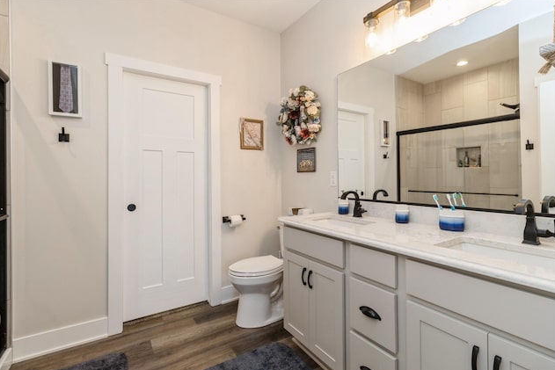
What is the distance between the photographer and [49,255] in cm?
185

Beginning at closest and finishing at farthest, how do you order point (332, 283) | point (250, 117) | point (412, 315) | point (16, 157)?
1. point (412, 315)
2. point (332, 283)
3. point (16, 157)
4. point (250, 117)

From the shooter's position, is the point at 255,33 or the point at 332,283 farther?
the point at 255,33

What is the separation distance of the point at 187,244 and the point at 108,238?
2.11 feet

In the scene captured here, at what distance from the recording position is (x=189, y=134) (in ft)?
8.04

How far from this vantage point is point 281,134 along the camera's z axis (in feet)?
9.40

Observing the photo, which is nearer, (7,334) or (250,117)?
(7,334)

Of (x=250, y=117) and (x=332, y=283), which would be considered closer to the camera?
(x=332, y=283)

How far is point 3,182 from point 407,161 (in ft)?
8.55

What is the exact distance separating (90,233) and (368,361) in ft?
6.65

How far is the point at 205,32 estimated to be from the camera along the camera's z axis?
8.05 ft

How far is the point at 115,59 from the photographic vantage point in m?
2.05

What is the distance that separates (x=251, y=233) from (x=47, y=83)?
2003 millimetres

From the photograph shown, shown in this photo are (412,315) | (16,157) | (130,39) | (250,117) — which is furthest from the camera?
(250,117)

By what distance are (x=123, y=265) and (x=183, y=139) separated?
117cm

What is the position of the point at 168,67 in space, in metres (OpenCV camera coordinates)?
(-0.94, -1.01, 2.27)

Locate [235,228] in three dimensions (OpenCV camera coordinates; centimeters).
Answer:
(-42, 43, 263)

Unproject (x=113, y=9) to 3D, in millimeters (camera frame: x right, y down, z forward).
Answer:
(-1279, -1369, 2056)

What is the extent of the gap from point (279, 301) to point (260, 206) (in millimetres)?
937

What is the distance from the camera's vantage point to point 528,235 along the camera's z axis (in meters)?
1.11

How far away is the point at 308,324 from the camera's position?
168cm

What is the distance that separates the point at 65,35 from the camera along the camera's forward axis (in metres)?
1.89

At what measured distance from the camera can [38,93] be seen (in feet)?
5.93
